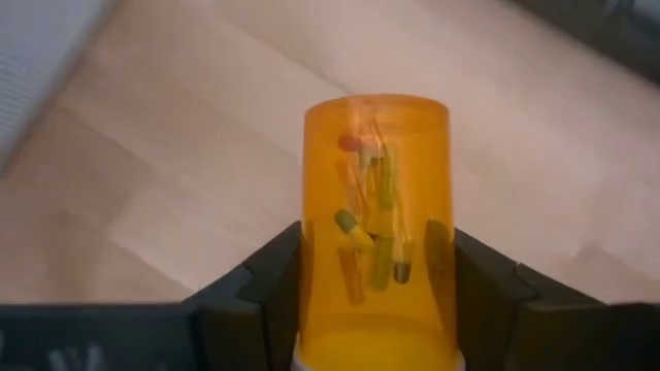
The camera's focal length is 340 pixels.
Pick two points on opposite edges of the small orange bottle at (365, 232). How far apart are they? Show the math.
True span ≈ 3.8 cm
Opposite edges: (302, 232), (453, 232)
Span in the image = 453 − 302 = 151 px
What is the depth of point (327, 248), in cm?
8.0
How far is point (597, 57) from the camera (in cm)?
20.2
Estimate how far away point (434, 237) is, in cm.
8.0
